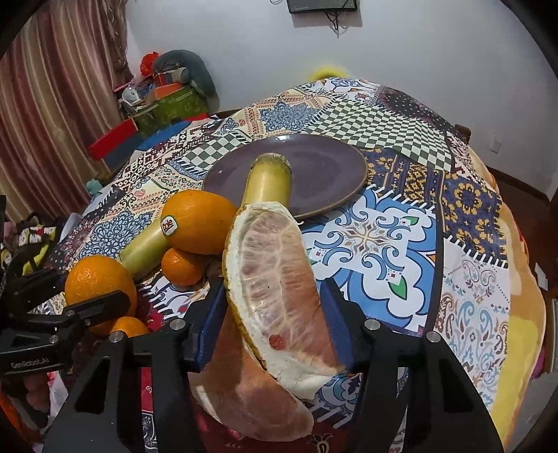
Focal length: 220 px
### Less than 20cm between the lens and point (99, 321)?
Yep

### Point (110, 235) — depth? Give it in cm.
21.9cm

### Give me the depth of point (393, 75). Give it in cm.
88.0cm

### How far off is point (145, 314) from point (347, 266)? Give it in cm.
16.7cm

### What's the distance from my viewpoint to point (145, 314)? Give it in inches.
5.8in

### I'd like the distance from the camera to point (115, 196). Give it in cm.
34.5cm

